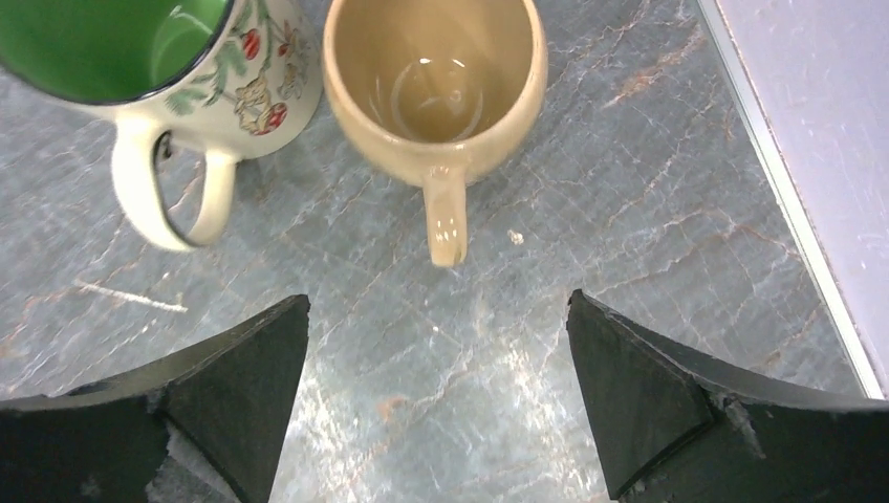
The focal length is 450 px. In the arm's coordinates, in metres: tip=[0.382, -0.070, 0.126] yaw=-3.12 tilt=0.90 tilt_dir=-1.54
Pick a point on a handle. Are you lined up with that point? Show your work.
Handle: pixel (446, 178)
Spot straight below the gripper: (441, 283)
Gap right in the picture ≈ 0.003 m
Gap up in the picture ≈ 0.048 m
Picture right, in the arm's axes = (cos(yaw), sin(yaw)) = (cos(-3.12), sin(-3.12)) = (-1.000, -0.022)
Picture up, in the arm's axes = (-sin(yaw), cos(yaw)) = (0.022, -1.000)
Move = gap right × picture right + gap up × picture up = 0.003 × (-1.000, -0.022) + 0.048 × (0.022, -1.000) = (-0.002, -0.048) m
Target = tip + move = (0.382, -0.070) + (-0.002, -0.048) = (0.380, -0.118) m
Length of the move = √((-0.002)² + (-0.048)²) = 0.048 m
Lined up (within 0.02 m)? 0.048 ≥ 0.02, so no
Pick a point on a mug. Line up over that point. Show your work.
Mug: pixel (433, 63)
Spot straight below the gripper: (441, 283)
Gap right in the picture ≈ -0.004 m
Gap up in the picture ≈ 0.125 m
Picture right, in the arm's axes = (cos(yaw), sin(yaw)) = (cos(-3.12), sin(-3.12)) = (-1.000, -0.022)
Picture up, in the arm's axes = (-sin(yaw), cos(yaw)) = (0.022, -1.000)
Move = gap right × picture right + gap up × picture up = -0.004 × (-1.000, -0.022) + 0.125 × (0.022, -1.000) = (0.007, -0.125) m
Target = tip + move = (0.382, -0.070) + (0.007, -0.125) = (0.389, -0.195) m
Length of the move = √(0.007² + (-0.125)²) = 0.125 m
Lined up already (within 0.02 m)? 0.125 ≥ 0.02, so no
